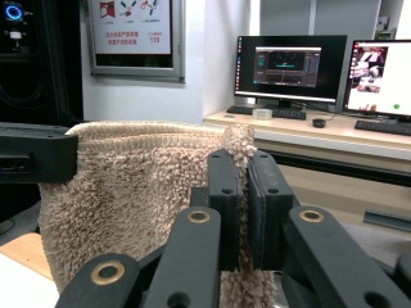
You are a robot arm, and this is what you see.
I want to know how far the spot at (70,154) is from the camera. (Unit: meters)
Answer: Estimated at 0.14 m.
I want to know how far the towel at pixel (127,193) is from the camera. (Unit: meters)
Answer: Estimated at 0.14 m.
I want to know how far the spot at (35,55) is from the camera. (Unit: meters)
Answer: Estimated at 1.37 m.
I want to know how far the spot at (248,95) is from the camera. (Unit: meters)
Answer: Estimated at 1.73 m.
I want to know how far the spot at (292,134) is from the camera. (Unit: meters)
Answer: Estimated at 1.24 m.
I want to know how far the spot at (139,220) is from the camera. (Unit: meters)
Answer: Estimated at 0.15 m.
Give the depth of the spot at (0,188) relative to the camera. (Unit: meters)
Answer: About 1.59 m from the camera.
